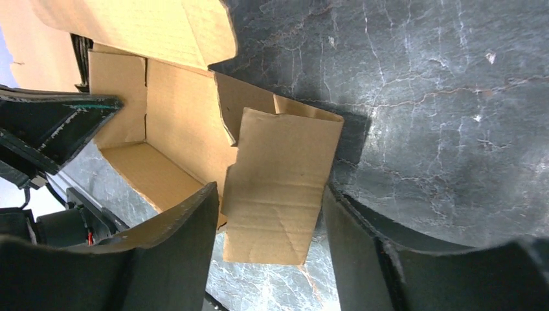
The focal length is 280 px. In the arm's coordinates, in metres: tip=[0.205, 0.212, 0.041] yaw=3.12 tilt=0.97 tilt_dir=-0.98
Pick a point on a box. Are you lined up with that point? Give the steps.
Box: at (202, 129)
Spot straight below the gripper: (270, 187)
Gap right in the picture ≈ -0.095 m
Gap up in the picture ≈ 0.027 m
Picture right, in the arm's axes = (cos(yaw), sin(yaw)) = (cos(3.12), sin(3.12)) = (-1.000, 0.022)
Picture up, in the arm's axes = (-sin(yaw), cos(yaw)) = (-0.022, -1.000)
Move = gap right · picture right + gap up · picture up = -0.095 · (-1.000, 0.022) + 0.027 · (-0.022, -1.000) = (0.094, -0.029) m
New position = tip + move = (0.205, 0.212) + (0.094, -0.029) = (0.299, 0.183) m
Distance to move = √(0.094² + (-0.029)²) = 0.098 m
Lined up (within 0.02 m)? 0.098 ≥ 0.02, so no
